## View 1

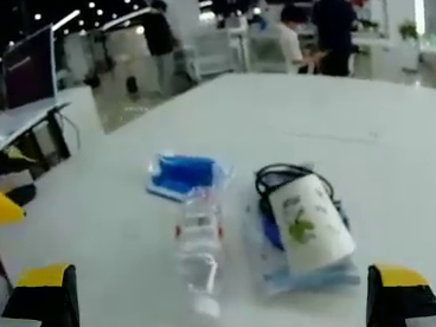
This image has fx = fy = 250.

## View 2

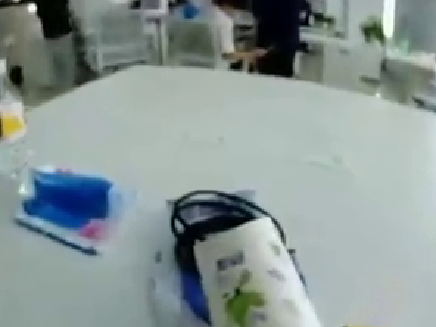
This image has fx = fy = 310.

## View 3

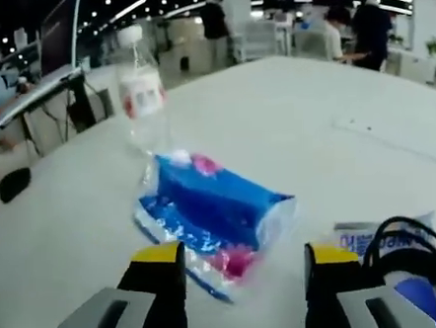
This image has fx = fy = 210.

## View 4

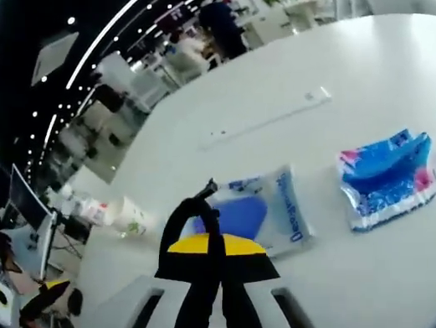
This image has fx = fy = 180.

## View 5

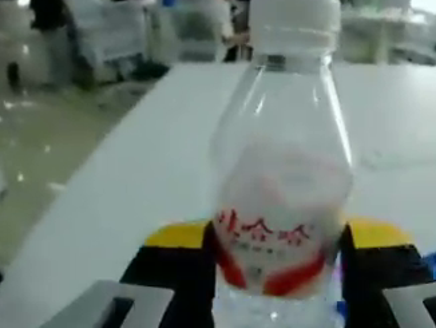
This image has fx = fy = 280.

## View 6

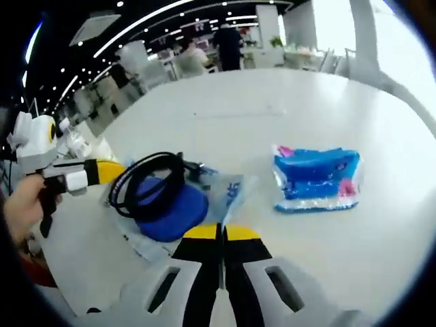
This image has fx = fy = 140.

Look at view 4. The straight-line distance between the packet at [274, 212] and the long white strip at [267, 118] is twenty centimetres.
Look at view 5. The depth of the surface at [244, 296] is eleven centimetres.
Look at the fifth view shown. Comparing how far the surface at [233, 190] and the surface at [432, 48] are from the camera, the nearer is the surface at [233, 190].
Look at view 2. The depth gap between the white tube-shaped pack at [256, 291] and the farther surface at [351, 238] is sixteen centimetres.
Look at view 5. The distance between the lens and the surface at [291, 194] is eight centimetres.
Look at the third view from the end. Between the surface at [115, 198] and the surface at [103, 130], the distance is four hundred sixty-one centimetres.
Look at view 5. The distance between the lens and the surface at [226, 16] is one hundred ninety-one centimetres.
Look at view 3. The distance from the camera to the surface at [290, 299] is eleven centimetres.
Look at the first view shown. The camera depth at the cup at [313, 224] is twenty centimetres.
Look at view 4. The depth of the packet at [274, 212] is twenty centimetres.
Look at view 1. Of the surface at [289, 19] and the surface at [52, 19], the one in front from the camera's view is the surface at [289, 19].
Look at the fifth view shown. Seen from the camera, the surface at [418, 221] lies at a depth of twenty-seven centimetres.
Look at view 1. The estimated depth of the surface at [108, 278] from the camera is twenty-six centimetres.
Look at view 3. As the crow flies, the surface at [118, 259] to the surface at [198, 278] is eight centimetres.
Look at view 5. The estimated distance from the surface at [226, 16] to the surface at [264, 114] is two hundred twelve centimetres.
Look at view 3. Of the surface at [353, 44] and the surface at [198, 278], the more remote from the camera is the surface at [353, 44].
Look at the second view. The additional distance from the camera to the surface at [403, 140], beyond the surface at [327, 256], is thirty-one centimetres.
